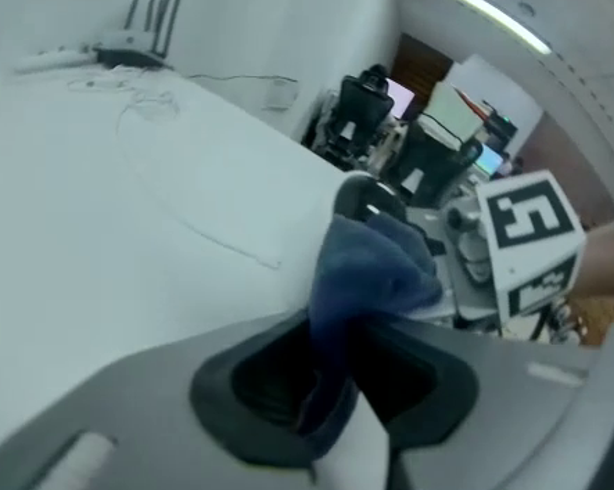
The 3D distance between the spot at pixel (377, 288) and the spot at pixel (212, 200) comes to 19.6 cm.
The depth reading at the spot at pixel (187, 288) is 14.8 cm.
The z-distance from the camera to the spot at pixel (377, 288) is 9.1 cm.
